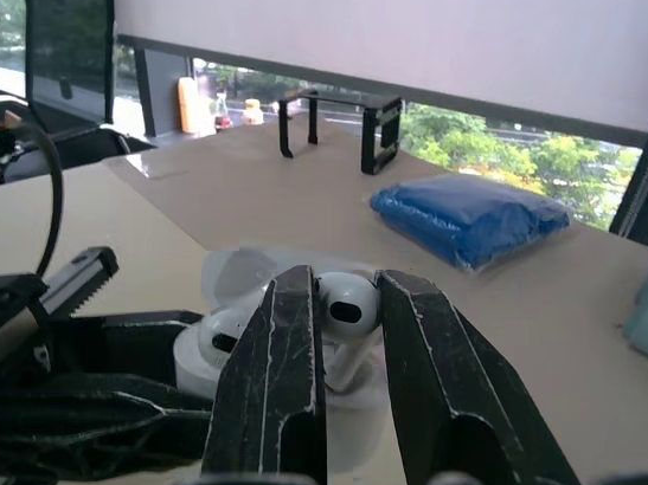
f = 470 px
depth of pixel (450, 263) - 456 mm
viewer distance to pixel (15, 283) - 132 mm
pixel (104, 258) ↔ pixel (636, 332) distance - 376 mm
